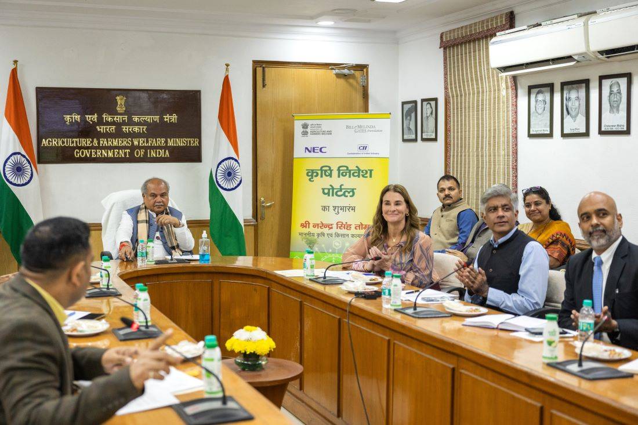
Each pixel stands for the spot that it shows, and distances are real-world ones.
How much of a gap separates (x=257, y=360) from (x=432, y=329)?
98 cm

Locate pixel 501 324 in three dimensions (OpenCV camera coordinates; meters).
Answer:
(0.80, 0.49, 3.01)

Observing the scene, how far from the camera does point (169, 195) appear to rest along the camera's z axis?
7.30m

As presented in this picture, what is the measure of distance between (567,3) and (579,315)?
3.74m

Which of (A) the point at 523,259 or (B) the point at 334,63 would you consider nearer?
(A) the point at 523,259

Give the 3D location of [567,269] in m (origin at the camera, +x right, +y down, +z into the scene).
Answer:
(1.26, 0.29, 3.47)

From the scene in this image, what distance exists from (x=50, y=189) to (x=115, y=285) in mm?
3095

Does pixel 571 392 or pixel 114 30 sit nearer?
pixel 571 392

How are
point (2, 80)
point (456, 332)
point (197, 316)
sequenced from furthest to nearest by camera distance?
point (2, 80) > point (197, 316) > point (456, 332)

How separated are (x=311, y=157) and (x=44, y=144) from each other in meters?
2.74

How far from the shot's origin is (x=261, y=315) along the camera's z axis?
4.93 m

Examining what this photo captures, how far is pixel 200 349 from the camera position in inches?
101

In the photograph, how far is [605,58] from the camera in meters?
5.18

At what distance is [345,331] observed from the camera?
12.3 ft

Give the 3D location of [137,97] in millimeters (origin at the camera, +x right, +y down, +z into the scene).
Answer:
(-1894, -1200, 7137)

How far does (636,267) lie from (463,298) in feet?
4.22

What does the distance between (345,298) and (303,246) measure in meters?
3.72

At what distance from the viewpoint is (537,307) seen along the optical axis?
365cm

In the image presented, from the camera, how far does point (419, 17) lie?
715cm

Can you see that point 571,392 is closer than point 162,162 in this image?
Yes

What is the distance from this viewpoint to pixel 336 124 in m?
7.33

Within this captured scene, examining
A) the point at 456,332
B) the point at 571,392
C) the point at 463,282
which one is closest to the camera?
the point at 571,392

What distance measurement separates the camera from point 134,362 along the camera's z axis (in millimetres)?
1723
